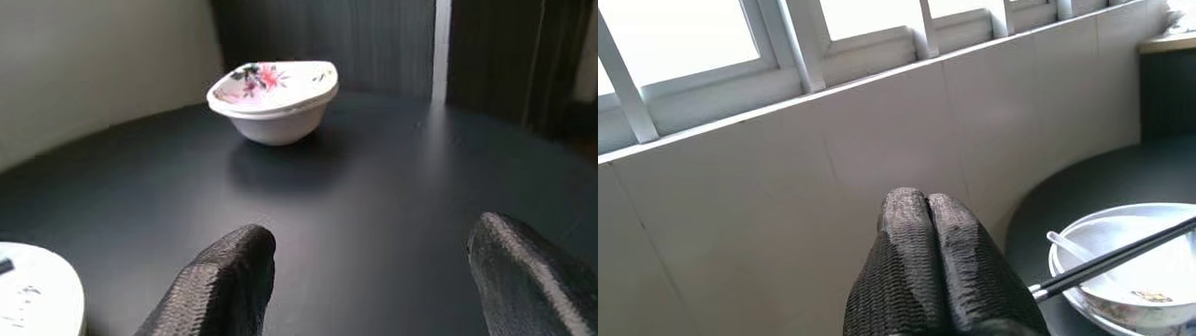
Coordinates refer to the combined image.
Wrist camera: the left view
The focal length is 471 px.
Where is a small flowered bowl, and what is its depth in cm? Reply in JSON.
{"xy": [272, 94], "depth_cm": 53.7}
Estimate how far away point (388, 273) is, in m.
0.302
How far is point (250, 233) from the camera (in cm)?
9.6
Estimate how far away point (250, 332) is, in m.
0.080
